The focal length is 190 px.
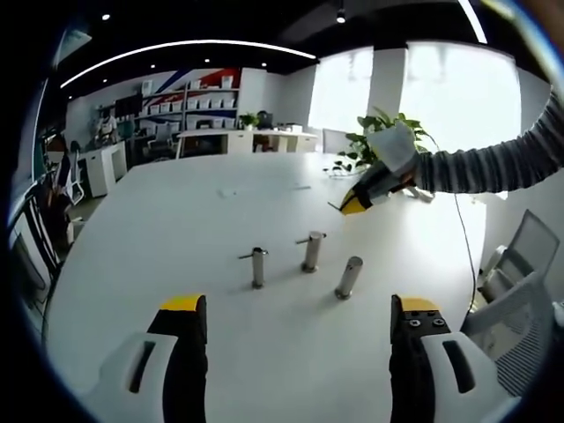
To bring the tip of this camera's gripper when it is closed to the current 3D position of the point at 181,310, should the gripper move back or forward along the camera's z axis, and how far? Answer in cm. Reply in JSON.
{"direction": "back", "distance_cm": 3.8}

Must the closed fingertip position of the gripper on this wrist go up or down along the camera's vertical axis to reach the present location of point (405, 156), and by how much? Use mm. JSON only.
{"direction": "up", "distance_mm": 149}

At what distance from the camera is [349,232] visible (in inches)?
16.04

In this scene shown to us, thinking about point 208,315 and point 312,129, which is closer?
point 208,315

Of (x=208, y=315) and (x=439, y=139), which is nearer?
(x=208, y=315)

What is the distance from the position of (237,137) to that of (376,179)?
109.74 inches

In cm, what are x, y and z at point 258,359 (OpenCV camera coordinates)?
(-3.8, 15.5, 15.5)

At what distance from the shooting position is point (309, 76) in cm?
380.3

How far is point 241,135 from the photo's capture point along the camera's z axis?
265.7cm

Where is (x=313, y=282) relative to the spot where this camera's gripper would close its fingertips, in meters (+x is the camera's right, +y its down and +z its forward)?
(0.026, 0.042, 0.153)

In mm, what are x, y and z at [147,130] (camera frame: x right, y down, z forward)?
(-3895, -2249, 3445)

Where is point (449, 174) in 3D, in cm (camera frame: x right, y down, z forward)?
(26.4, -7.0, 22.9)

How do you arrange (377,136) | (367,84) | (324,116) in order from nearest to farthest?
(377,136) < (367,84) < (324,116)

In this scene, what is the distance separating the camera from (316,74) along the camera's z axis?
11.720ft

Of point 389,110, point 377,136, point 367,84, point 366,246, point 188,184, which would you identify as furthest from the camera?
point 367,84

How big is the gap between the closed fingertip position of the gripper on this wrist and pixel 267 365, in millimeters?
110

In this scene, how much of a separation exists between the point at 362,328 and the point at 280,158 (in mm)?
962

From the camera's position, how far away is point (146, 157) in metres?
3.436

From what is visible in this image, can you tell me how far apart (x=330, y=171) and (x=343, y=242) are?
0.590 m

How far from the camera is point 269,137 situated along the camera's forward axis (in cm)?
400.8

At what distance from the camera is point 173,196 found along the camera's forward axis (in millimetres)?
463

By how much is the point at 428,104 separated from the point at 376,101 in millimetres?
853

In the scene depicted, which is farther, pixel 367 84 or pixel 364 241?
pixel 367 84

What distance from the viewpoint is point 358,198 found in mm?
330

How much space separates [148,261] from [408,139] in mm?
458

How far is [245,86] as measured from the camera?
4.276 metres

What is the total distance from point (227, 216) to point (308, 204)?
21.9 cm
